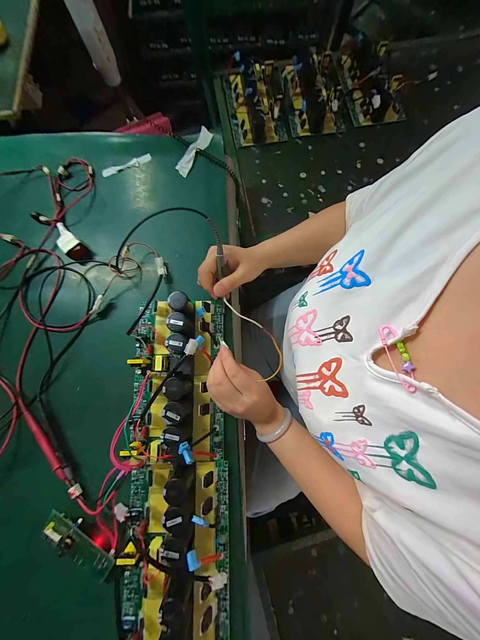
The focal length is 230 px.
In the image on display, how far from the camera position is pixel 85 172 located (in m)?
0.42

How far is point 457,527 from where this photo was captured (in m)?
0.16

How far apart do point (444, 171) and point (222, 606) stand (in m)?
0.55

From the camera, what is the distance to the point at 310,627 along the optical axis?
19.73 inches

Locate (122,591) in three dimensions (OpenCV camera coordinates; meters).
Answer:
(-0.155, 0.357, 0.300)

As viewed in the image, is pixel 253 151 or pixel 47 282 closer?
pixel 47 282

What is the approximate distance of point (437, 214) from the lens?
18.8cm

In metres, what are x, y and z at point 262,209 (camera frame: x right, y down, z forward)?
(0.055, -0.267, 0.549)

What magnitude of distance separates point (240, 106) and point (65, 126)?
106.3 cm

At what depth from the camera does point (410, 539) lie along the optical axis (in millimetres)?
196

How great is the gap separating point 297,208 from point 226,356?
430mm

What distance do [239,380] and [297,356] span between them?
82 millimetres

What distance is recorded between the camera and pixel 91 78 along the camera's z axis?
88.1 cm

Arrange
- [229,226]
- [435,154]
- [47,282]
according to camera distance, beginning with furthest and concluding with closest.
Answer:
[229,226] → [47,282] → [435,154]

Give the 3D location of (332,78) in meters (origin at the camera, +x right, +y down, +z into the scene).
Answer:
(0.243, -0.633, 0.597)

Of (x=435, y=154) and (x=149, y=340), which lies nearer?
(x=435, y=154)

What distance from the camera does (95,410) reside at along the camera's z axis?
0.34m

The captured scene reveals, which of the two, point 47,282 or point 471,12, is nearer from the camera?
point 47,282

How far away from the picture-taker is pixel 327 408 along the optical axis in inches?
9.80

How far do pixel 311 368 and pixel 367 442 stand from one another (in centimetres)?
9.0

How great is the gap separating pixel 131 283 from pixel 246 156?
0.44m

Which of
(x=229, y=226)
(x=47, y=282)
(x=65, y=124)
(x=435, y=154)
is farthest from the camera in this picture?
(x=65, y=124)

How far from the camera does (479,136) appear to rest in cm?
18.2
